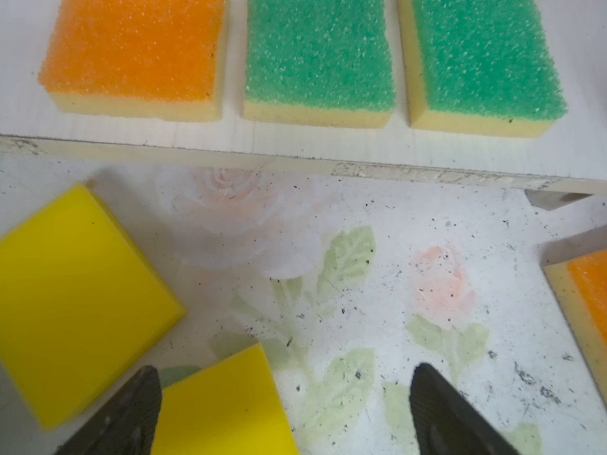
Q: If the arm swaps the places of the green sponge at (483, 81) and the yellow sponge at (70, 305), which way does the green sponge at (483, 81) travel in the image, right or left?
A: Left.
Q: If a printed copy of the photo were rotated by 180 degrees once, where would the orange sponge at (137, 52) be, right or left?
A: Right.
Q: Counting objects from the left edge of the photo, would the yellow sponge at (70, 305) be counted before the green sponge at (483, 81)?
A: Yes.
